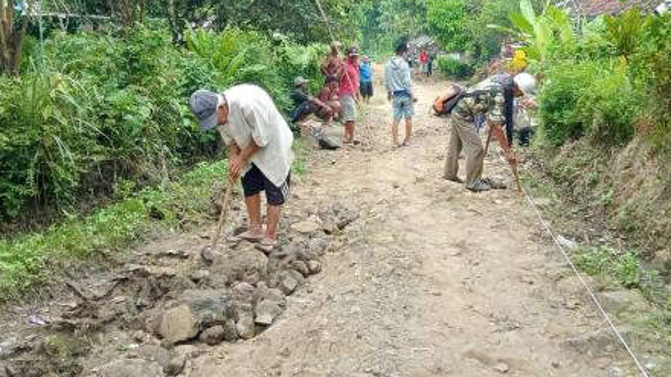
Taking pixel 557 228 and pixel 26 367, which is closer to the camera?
pixel 26 367

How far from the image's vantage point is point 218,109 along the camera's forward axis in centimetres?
553

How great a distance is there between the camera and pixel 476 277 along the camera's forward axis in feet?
17.8

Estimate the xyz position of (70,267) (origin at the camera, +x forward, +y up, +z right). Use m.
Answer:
(5.66, -0.62, -2.07)

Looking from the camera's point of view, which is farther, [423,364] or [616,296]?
[616,296]

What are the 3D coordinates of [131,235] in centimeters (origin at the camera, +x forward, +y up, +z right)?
(632, -41, -179)

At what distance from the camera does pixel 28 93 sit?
626 centimetres

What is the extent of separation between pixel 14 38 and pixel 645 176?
6.28m

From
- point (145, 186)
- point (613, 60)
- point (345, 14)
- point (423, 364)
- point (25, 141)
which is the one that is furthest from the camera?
point (345, 14)

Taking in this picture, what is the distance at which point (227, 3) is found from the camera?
1162 cm

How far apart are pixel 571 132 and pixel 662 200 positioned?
301cm

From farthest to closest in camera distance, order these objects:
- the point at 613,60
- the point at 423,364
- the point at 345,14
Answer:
the point at 345,14
the point at 613,60
the point at 423,364

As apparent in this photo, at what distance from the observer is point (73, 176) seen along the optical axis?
21.3ft

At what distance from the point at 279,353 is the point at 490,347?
1.30 metres

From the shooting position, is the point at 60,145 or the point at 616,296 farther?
the point at 60,145

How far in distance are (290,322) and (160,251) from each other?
1.93 meters

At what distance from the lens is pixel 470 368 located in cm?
408

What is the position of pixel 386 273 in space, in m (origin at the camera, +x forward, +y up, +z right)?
(5.35, -0.65, 0.39)

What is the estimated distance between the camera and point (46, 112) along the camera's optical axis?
244 inches

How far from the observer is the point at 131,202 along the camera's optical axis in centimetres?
678

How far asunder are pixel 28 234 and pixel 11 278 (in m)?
1.02

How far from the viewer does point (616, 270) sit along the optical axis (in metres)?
5.46

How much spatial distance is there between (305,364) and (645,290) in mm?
2712
